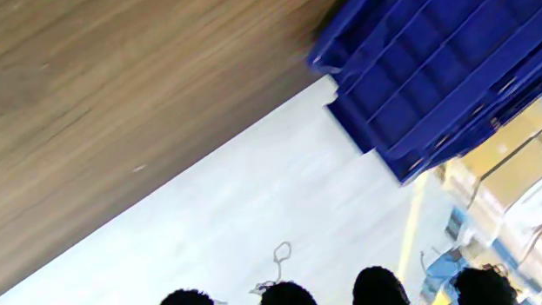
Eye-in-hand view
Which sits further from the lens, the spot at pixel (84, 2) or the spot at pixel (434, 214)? The spot at pixel (434, 214).
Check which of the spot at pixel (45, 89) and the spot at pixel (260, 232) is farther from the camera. The spot at pixel (260, 232).
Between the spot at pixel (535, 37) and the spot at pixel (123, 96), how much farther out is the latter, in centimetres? Roughly 7.2 centimeters.
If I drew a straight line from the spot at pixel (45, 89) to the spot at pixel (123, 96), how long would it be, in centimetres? Roughly 5.2 centimeters.
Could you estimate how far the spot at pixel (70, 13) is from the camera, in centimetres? Roughly 26.7 centimeters.
